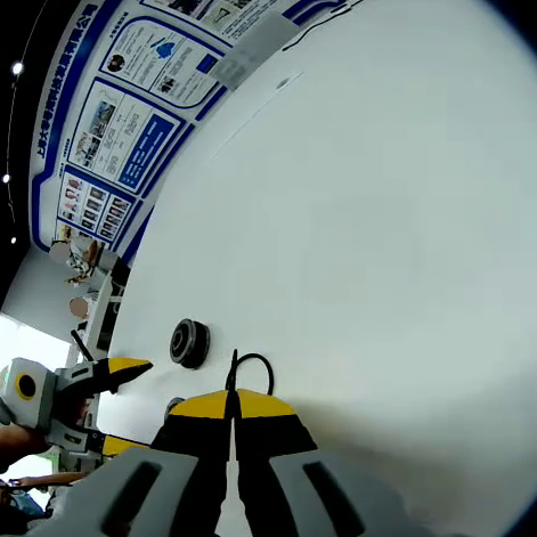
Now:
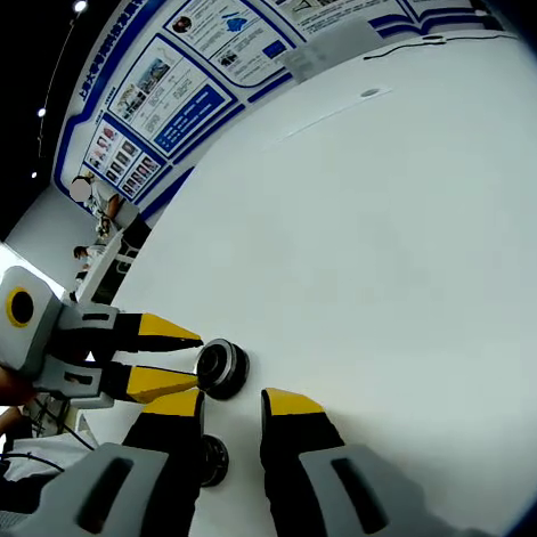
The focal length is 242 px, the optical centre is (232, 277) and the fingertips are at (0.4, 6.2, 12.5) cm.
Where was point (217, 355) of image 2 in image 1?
[181, 332]
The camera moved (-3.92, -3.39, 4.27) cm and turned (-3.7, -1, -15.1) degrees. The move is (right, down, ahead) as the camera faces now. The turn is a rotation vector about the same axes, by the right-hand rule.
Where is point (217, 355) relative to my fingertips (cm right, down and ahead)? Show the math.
Same point in image 1: (181, 332)
Lens distortion: small
Without the rotation = (181, 332) rotated by (3.7, 1, 15.1) degrees = (176, 301)
Disparity in y = 301 - 355 = -54 px
Pixels from centre = 301 - 277 = 24 px
Depth = (focal length * move down - pixels from centre * move ahead) / disparity = (242 * (-3.39) - 24 * 4.27) / (-54) = (-820.38 - 102.48) / (-54) = -922.86 / (-54) = 17.1 cm
Right of the camera ≈ -1.1 cm
Down from the camera ≈ 5.7 cm
From the fingertips = (right, down, depth) - fingertips = (-1.1, 5.7, 17.1) - (0.4, 6.2, 12.5) = (-1.5, -0.5, 4.6) cm
Would closing now pinch that exact spot? no
